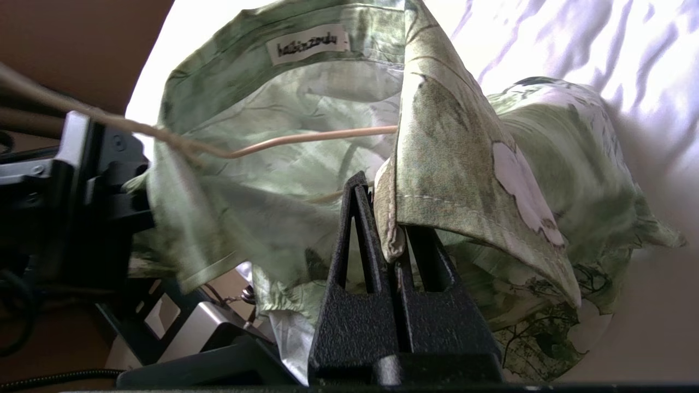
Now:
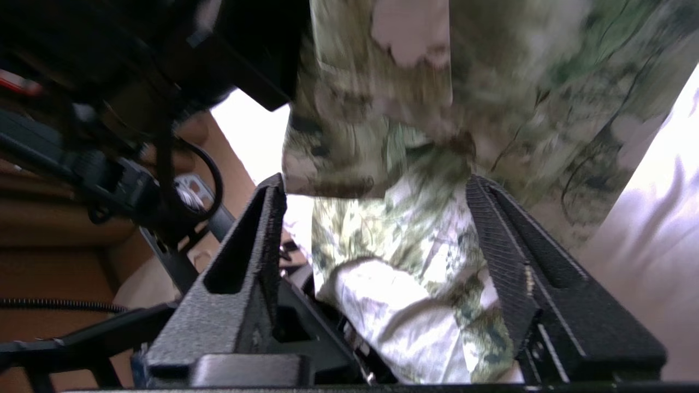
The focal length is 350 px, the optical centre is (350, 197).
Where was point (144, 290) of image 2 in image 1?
hidden
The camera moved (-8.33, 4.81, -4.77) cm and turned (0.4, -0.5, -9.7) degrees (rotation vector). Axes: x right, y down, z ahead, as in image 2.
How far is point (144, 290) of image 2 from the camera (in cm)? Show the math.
Match in image 1: hidden, so can't triangulate
Estimated depth: about 157.2 cm
